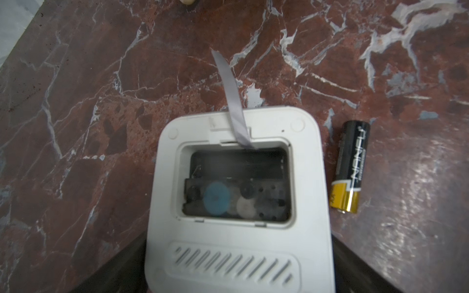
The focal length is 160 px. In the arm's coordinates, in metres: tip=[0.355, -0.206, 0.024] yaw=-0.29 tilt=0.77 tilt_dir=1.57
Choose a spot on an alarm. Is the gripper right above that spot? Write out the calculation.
Alarm: at (239, 243)
Where the gripper would land: (234, 238)
Error right in the image ≈ 0.009 m
Error up in the image ≈ 0.005 m (as if seen from straight overhead; perspective puts the point's pixel below the landing spot)
Image right, in the arm's axes = (cos(yaw), sin(yaw)) = (cos(-0.29), sin(-0.29)) = (0.958, -0.286)
Image up, in the arm's axes = (-sin(yaw), cos(yaw)) = (0.286, 0.958)
Move = error right * image right + error up * image up = 0.009 * (0.958, -0.286) + 0.005 * (0.286, 0.958) = (0.010, 0.002) m
New position = tip + move = (0.355, -0.206) + (0.010, 0.002) = (0.365, -0.204) m
Length of the move = sqrt(0.010^2 + 0.002^2) = 0.010 m
Lined up (within 0.02 m)? 0.010 < 0.02, so yes
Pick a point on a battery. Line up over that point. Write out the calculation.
Battery: at (352, 164)
Where the gripper would land: (234, 238)
Error right in the image ≈ 0.067 m
Error up in the image ≈ 0.039 m
Image right, in the arm's axes = (cos(yaw), sin(yaw)) = (cos(-0.29), sin(-0.29)) = (0.958, -0.286)
Image up, in the arm's axes = (-sin(yaw), cos(yaw)) = (0.286, 0.958)
Move = error right * image right + error up * image up = 0.067 * (0.958, -0.286) + 0.039 * (0.286, 0.958) = (0.075, 0.018) m
New position = tip + move = (0.355, -0.206) + (0.075, 0.018) = (0.430, -0.188) m
Length of the move = sqrt(0.075^2 + 0.018^2) = 0.077 m
Lined up already (within 0.02 m)? 0.077 >= 0.02, so no
